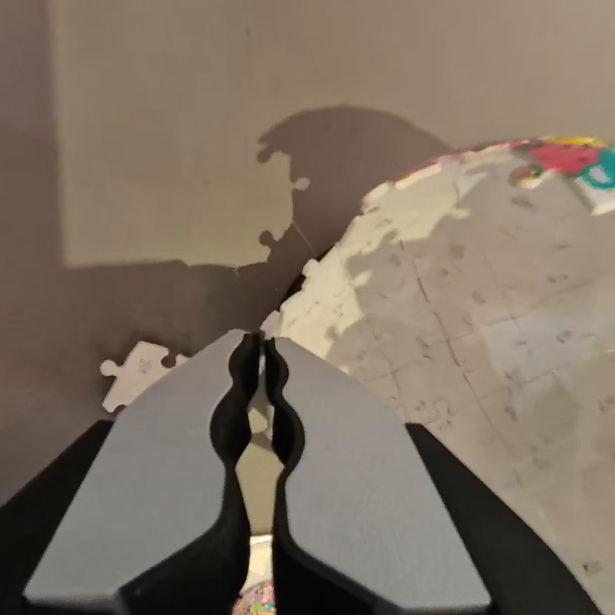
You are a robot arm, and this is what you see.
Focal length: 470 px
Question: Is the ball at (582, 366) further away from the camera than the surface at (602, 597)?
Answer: Yes

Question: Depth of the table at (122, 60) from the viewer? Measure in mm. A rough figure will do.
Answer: Approximately 156 millimeters

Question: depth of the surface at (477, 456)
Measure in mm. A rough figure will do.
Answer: Approximately 174 millimeters

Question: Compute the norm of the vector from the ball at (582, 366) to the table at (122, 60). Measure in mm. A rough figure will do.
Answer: Approximately 167 millimeters

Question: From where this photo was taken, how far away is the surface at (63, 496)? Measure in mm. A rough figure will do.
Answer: Approximately 70 millimeters

